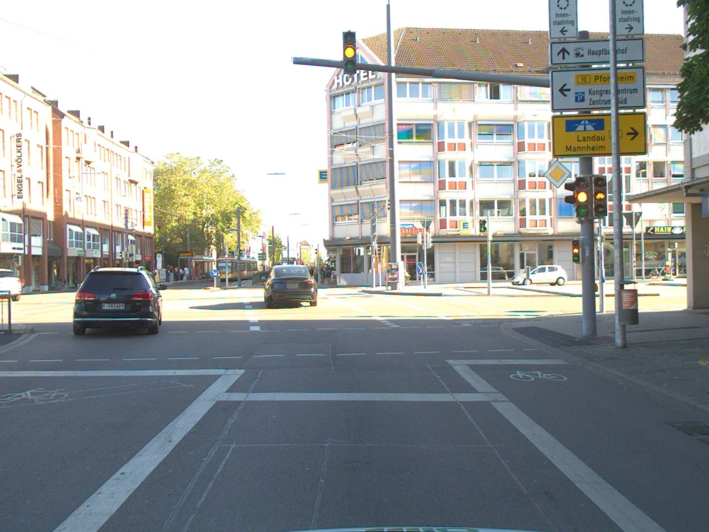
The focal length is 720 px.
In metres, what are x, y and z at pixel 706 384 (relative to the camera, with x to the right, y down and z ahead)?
(4.16, 1.33, 8.32)

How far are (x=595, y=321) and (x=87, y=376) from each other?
12.1 metres

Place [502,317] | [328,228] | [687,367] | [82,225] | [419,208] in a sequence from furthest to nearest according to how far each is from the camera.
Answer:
[82,225] → [328,228] → [419,208] → [502,317] → [687,367]

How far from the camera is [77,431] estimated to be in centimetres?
639

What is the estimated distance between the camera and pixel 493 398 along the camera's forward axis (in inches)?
314

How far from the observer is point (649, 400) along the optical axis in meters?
7.86

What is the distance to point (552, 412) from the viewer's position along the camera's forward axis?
7165mm

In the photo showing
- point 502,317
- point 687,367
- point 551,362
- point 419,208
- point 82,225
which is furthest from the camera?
point 82,225

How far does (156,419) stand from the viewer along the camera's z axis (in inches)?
274

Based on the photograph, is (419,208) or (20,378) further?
(419,208)

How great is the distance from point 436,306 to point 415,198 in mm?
33805

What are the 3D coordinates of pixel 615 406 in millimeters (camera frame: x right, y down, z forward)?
(2768, 1420, 7484)

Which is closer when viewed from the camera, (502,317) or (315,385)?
(315,385)

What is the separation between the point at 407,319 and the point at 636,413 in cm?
1251

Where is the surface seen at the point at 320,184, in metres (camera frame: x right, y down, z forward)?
(-3.40, -7.87, 72.48)

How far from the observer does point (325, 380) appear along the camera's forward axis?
30.3ft

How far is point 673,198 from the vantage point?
19.1 metres

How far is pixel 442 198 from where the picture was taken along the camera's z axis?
2290 inches

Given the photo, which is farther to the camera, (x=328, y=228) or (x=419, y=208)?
(x=328, y=228)

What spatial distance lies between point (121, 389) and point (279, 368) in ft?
7.79

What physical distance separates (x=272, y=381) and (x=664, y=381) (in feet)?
15.9

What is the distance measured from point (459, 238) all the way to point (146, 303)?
4406cm

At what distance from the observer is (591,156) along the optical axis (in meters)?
16.6
